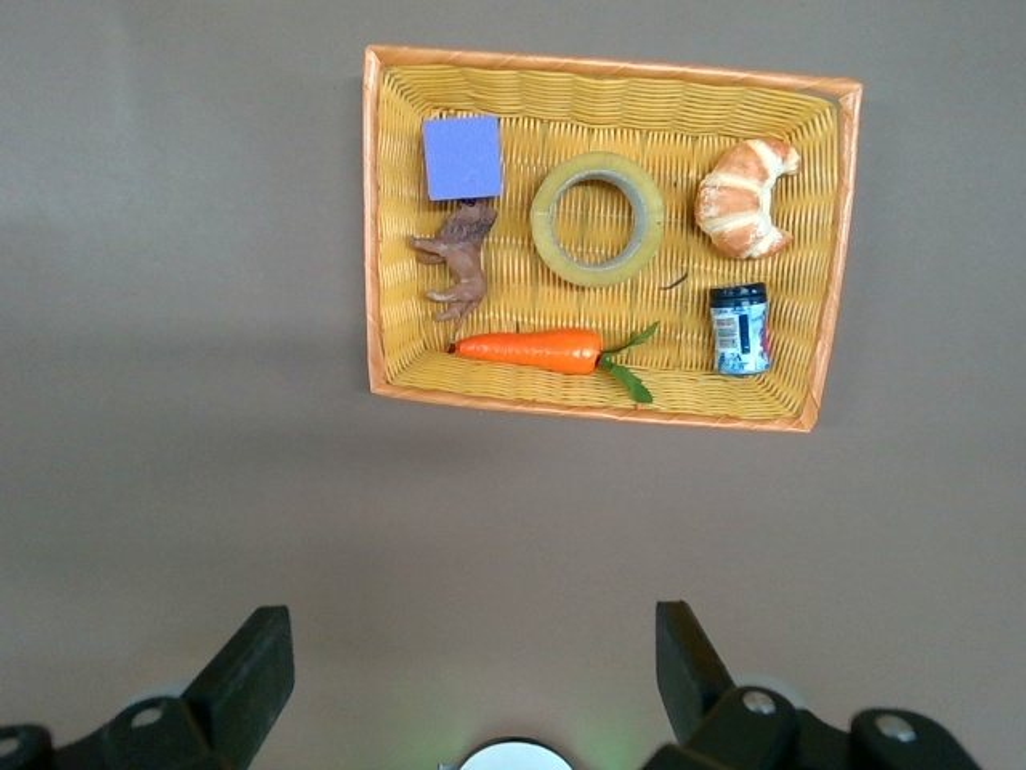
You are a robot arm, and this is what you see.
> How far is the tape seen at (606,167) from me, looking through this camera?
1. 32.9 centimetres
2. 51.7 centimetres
2
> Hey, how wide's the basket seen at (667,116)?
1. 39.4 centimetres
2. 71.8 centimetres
1
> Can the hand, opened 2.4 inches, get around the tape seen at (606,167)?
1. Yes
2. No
2
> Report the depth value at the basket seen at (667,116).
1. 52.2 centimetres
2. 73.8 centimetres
1
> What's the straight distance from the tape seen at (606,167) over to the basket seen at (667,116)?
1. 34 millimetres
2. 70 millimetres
2
